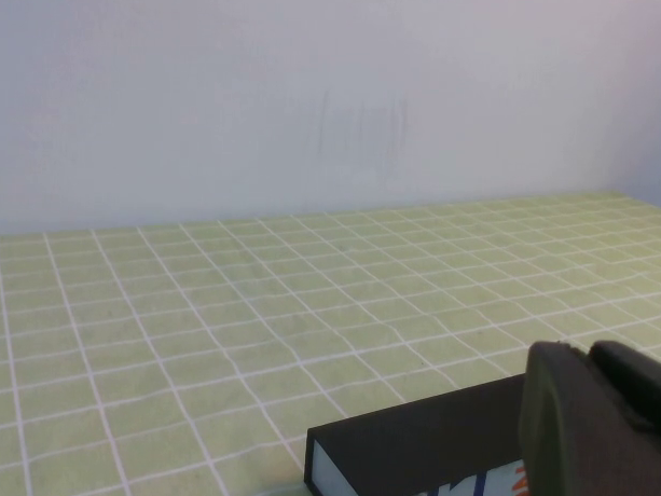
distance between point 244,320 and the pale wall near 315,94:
0.340 meters
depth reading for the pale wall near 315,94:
0.783 meters
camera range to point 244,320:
0.555 meters
